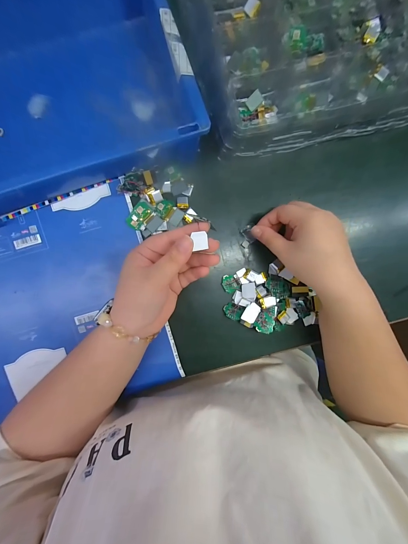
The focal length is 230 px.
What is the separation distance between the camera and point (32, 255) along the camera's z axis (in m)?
0.28

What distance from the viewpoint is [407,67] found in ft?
0.95

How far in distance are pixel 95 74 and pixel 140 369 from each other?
38.2 centimetres

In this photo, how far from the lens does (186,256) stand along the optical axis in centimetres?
21.3

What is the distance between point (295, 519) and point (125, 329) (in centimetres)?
19.0

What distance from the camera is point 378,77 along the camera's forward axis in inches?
11.35

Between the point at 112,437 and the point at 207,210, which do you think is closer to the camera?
the point at 112,437

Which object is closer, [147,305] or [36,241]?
[147,305]

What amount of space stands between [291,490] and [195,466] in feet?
0.24

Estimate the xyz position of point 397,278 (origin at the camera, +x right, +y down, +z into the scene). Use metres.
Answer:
(0.299, 0.011, 0.366)

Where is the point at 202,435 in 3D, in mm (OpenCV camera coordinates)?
(-2, 144, 197)

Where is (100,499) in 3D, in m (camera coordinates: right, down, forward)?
(-0.074, 0.164, 0.158)

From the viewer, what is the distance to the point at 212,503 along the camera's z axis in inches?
6.68

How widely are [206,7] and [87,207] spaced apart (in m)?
0.26

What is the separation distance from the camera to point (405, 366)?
0.27 metres

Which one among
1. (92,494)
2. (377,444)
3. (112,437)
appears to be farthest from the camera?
(377,444)

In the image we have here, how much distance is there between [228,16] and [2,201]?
344 millimetres

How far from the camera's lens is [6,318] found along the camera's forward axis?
0.28 metres

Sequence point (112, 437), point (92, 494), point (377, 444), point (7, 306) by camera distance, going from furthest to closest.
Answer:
1. point (7, 306)
2. point (377, 444)
3. point (112, 437)
4. point (92, 494)

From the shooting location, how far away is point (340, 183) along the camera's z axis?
36.9cm

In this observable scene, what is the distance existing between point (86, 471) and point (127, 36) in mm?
477

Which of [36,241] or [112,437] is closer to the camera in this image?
[112,437]

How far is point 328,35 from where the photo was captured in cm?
28.2
